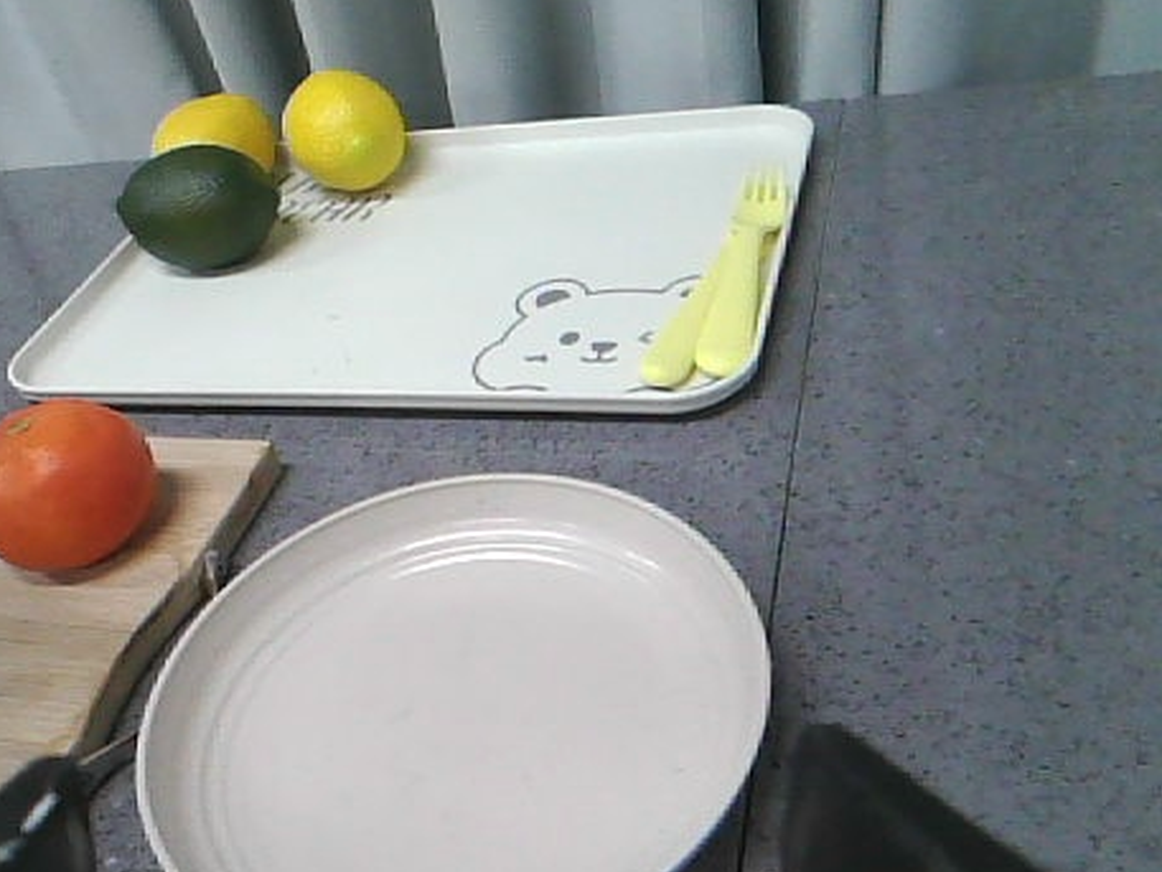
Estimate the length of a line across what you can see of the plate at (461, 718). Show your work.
Actual size ≈ 19.0 cm
Edge pixels: (160, 858), (747, 597)
Apparent size = √((747 - 160)² + (858 - 597)²) = 642 px
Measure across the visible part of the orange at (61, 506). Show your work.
Actual size ≈ 6.5 cm
Edge pixels: (61, 400), (61, 570)
Apparent size = 570 - 400 = 170 px
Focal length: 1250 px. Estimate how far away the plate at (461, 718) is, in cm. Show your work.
Depth = focal length · actual size / apparent size = 1250 · 19.0 / 642 = 37.0 cm
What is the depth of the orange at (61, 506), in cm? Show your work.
Depth = focal length · actual size / apparent size = 1250 · 6.5 / 170 = 47.8 cm
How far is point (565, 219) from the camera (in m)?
0.649
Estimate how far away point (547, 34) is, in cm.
75.0
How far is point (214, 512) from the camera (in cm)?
50.1
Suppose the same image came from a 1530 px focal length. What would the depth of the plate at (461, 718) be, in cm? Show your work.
Depth = focal length · actual size / apparent size = 1530 · 19.0 / 642 = 45.3 cm
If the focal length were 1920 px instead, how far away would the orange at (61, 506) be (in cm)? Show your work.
Depth = focal length · actual size / apparent size = 1920 · 6.5 / 170 = 73.4 cm
